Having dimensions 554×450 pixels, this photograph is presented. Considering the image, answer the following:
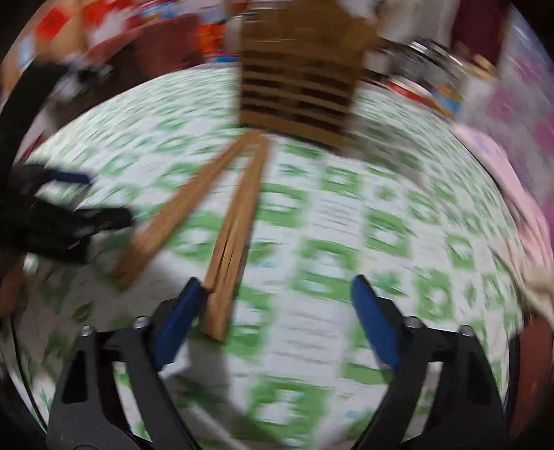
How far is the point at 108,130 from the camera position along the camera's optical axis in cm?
24.1

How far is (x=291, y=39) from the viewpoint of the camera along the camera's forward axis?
15.2cm

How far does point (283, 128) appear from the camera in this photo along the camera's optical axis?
23.1cm

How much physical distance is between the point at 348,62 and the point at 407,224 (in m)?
0.161

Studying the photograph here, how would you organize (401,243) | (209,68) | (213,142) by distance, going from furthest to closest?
1. (209,68)
2. (213,142)
3. (401,243)

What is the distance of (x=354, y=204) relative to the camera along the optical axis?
17.5 centimetres

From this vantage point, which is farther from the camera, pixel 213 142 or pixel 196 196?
pixel 213 142

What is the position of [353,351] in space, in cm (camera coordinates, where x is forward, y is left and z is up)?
(10.1, -4.4, -7.5)

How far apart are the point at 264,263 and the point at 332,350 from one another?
69mm

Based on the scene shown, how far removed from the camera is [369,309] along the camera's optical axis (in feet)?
0.288

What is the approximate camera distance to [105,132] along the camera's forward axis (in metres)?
0.237

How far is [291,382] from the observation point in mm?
89

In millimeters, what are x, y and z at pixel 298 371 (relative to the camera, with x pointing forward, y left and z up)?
(93, -11, -80)

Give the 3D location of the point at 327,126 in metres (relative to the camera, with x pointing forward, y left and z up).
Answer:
(0.214, -0.054, 0.104)

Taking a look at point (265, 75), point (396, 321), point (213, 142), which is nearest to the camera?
point (396, 321)

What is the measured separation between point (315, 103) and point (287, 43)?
0.240 feet

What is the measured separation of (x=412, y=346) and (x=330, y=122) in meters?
0.213

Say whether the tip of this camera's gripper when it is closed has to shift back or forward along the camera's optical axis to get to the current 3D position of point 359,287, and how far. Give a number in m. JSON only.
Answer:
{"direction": "back", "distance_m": 0.027}

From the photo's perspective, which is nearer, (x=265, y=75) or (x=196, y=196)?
(x=196, y=196)

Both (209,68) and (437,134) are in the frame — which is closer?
(437,134)

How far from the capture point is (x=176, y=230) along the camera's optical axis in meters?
0.143

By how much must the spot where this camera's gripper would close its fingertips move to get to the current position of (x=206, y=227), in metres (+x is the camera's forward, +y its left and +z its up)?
(0.018, 0.052, 0.032)

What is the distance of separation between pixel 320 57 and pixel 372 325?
0.219 m

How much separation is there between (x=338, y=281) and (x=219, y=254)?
7.8 cm

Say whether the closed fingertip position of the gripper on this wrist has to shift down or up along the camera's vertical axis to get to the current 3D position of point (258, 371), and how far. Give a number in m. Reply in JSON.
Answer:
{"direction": "down", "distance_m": 0.042}

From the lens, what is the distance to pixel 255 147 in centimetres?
21.6

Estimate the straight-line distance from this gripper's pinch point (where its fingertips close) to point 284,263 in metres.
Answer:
0.012
